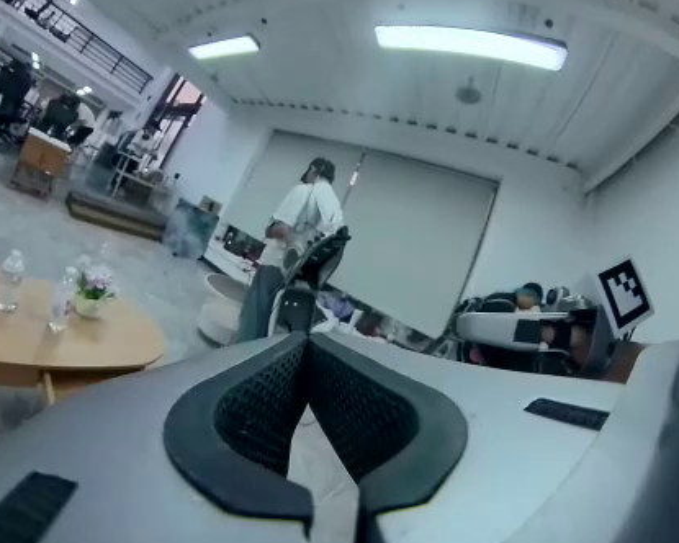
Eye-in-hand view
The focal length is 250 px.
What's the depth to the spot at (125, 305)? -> 2.9 ft
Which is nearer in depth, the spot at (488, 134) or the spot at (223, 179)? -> the spot at (488, 134)
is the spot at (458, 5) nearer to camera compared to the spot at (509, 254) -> yes
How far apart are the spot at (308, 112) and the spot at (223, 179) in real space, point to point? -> 5.9 ft
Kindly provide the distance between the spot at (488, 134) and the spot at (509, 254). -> 4.3 ft
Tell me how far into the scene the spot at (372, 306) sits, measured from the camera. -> 10.0 ft
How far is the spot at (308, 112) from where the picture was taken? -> 10.4 ft
